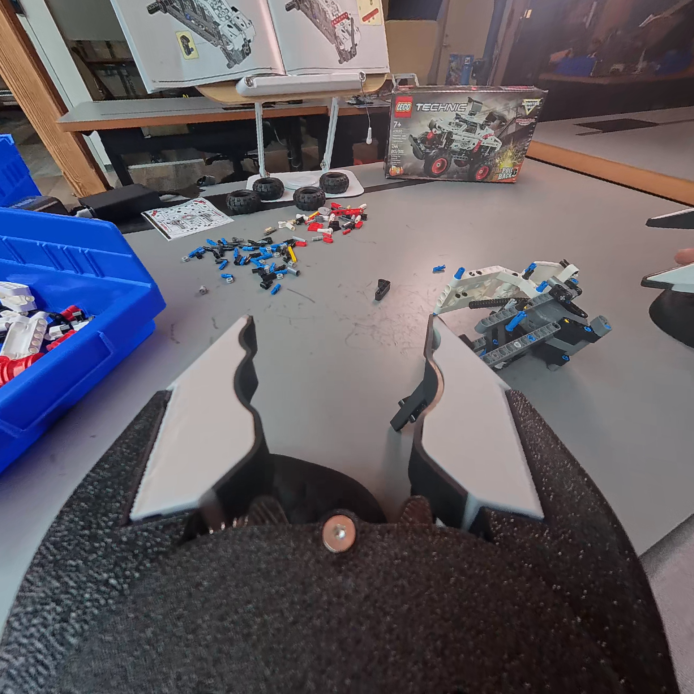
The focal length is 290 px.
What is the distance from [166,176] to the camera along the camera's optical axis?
286.5 cm

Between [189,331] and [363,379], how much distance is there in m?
0.183

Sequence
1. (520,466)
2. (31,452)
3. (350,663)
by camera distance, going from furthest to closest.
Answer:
1. (31,452)
2. (520,466)
3. (350,663)

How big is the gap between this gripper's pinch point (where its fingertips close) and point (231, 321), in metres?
0.195

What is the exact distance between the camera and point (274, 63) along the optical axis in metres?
0.420

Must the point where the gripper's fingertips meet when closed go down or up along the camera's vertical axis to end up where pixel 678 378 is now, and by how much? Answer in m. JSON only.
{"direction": "down", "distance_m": 0.042}

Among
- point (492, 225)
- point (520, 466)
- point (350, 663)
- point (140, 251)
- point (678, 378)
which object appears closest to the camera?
point (350, 663)

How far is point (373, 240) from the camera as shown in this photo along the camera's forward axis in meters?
0.428

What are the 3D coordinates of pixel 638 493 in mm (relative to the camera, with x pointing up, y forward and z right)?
(-93, 186, 186)

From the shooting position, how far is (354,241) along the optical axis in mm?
428

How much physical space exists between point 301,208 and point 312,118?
1759 mm

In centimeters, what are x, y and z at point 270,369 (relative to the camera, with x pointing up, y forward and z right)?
(-2.0, 26.0, -6.8)

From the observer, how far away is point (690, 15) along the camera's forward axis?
7.218 ft

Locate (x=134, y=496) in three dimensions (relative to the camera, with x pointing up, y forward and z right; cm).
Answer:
(-3.1, 6.1, -4.4)

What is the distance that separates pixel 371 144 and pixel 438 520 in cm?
265.8

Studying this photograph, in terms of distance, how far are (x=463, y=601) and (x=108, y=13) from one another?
14.612ft

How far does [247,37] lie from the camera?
1.299 ft

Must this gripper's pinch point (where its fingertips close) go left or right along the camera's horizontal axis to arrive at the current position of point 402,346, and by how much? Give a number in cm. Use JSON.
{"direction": "right", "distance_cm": 5.3}

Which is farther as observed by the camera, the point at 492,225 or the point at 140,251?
the point at 492,225

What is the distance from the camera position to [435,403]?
86 millimetres

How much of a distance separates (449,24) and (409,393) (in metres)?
2.822

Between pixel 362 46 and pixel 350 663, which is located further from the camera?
pixel 362 46

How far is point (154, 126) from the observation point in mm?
1465

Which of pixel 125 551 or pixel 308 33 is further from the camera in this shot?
pixel 308 33

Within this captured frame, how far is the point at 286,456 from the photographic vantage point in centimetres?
19.4

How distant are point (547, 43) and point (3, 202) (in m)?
2.634

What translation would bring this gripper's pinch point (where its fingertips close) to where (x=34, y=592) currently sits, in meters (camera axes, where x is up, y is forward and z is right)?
(-0.055, -0.105, -0.051)
